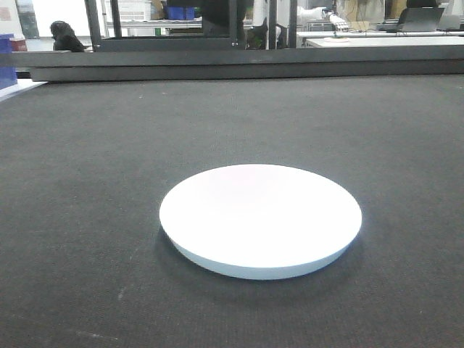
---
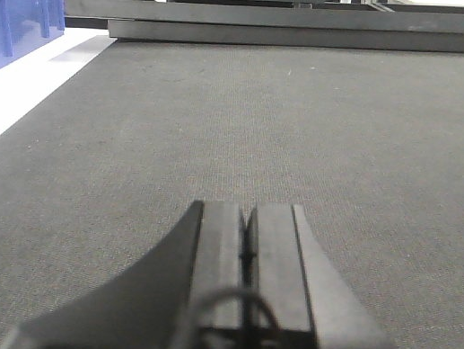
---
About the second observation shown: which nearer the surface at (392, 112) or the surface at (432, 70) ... the surface at (392, 112)
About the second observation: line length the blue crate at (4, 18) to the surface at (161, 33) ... 0.297 metres
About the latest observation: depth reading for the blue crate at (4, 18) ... 0.829 metres
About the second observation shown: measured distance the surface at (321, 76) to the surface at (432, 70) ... 0.229 metres
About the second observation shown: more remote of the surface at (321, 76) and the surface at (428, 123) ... the surface at (321, 76)
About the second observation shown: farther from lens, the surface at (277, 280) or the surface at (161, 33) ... the surface at (161, 33)
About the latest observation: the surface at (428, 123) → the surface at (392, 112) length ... 0.053 metres
